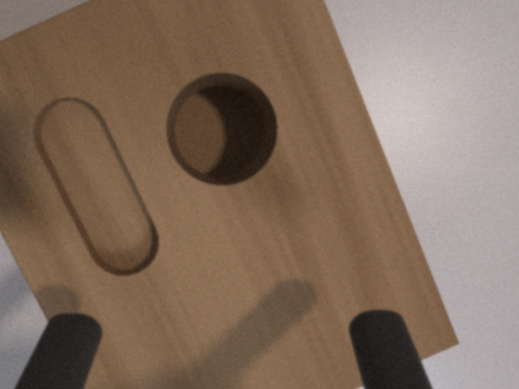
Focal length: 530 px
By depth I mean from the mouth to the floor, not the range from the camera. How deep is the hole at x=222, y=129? Approximately 3.5 centimeters
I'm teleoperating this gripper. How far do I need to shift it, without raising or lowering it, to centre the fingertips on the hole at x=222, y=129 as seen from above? Approximately 4.2 centimeters
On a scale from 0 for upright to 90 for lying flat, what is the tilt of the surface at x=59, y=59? Approximately 90°
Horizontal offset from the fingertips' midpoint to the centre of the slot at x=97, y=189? Approximately 4.2 centimeters
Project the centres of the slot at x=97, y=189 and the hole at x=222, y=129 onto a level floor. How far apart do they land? Approximately 3.6 centimeters
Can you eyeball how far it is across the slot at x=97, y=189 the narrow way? Approximately 1.9 centimeters
